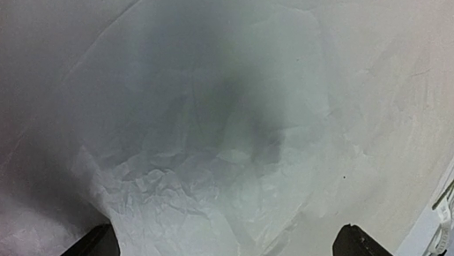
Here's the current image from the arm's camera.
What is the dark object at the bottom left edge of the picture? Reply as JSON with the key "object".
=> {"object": "gripper finger"}
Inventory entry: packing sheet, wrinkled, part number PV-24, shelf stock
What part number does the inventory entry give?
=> The part number given is PV-24.
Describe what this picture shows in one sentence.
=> A close view of a pale, partly wrinkled sheet of thin paper-like or plastic-like material, with dark gripper tips at the bottom edge and a soft shadow across the surface.
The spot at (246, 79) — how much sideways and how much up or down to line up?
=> right: 0.5 cm and up: 4.6 cm
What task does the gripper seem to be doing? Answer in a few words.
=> Possibly handling thin, wrinkled sheet material
